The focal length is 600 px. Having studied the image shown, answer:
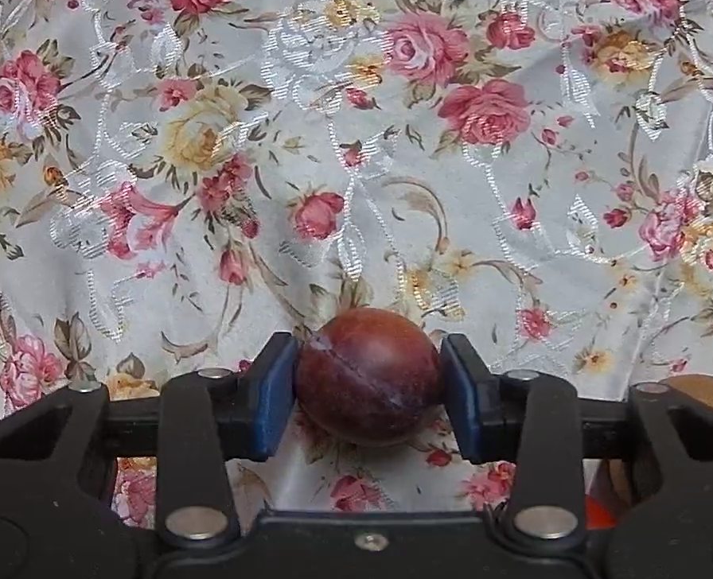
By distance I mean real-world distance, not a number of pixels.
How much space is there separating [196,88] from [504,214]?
4.16 inches

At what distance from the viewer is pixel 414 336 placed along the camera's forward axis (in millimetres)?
142

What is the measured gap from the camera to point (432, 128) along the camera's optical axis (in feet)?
0.586

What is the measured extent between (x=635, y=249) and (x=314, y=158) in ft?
0.347

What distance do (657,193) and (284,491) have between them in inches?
5.92

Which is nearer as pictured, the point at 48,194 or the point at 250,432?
the point at 250,432

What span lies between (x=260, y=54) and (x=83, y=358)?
0.111 metres

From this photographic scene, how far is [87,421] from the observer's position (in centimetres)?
8.7

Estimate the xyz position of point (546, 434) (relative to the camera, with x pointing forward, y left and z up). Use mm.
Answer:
(84, -28, -22)

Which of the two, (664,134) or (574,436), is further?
(664,134)

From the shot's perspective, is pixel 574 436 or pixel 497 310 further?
pixel 497 310

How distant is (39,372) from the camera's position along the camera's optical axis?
168 millimetres

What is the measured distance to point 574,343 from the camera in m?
0.173

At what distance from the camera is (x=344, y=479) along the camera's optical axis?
16.7cm

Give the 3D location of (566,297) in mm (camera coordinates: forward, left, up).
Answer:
(174, -64, -3)

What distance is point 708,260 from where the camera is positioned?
0.177 metres

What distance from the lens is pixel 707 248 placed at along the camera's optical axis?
17.7cm
